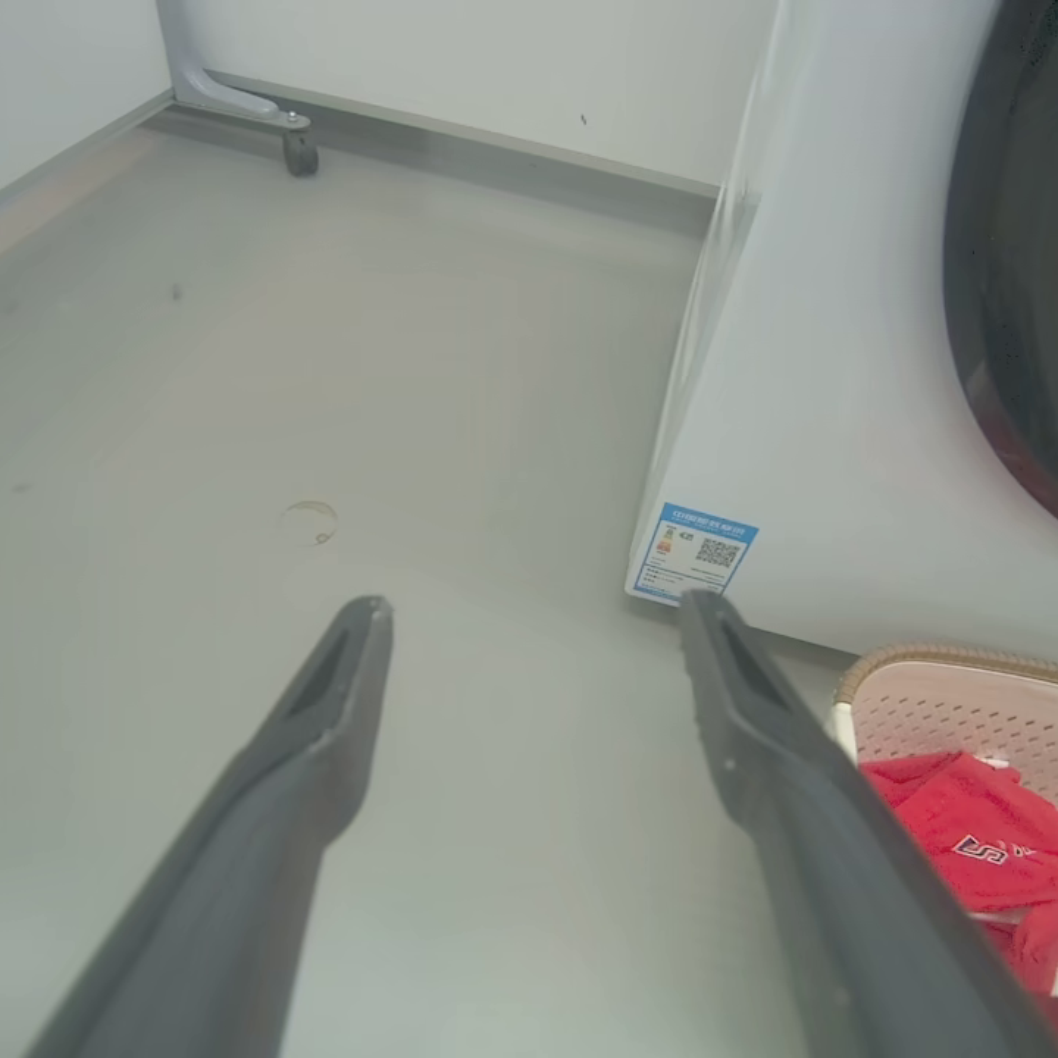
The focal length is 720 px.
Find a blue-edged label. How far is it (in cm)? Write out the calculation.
Position in the image: (689, 560)
Opposite edges: (648, 544), (733, 573)
Size in pixels = √((733 − 648)² + (573 − 544)²) = 90 px
Actual size ≈ 6.7 cm
Depth = focal length × actual size / size in pixels = 720 × 6.7 / 90 = 53.6 cm
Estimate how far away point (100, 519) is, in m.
0.616
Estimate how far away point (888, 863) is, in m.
0.061
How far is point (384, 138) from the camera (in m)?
1.065
